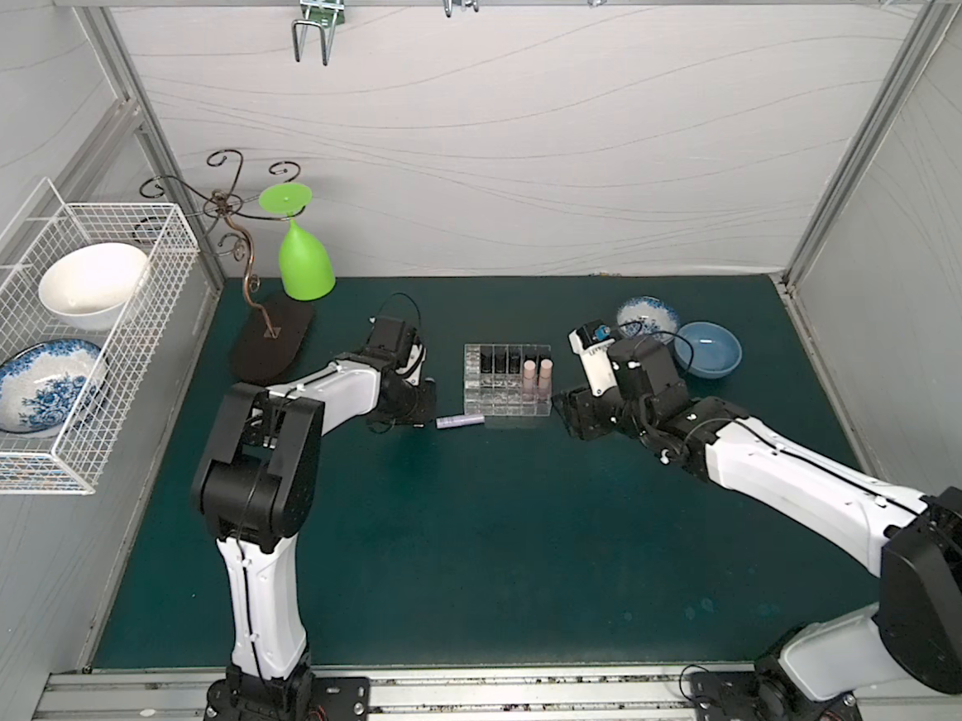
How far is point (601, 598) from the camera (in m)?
0.841
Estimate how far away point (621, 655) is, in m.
0.792
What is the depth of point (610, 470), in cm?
96.6
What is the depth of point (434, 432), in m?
0.999
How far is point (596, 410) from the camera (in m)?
0.773
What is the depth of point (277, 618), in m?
0.606
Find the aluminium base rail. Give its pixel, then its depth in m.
(405, 709), 0.759 m
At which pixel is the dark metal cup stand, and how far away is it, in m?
(271, 341), 1.114 m
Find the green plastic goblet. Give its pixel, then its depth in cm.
(307, 272), 93.8 cm
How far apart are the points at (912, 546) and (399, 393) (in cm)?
57.0
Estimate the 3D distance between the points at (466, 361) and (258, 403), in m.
0.497
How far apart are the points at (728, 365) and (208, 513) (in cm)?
85.7
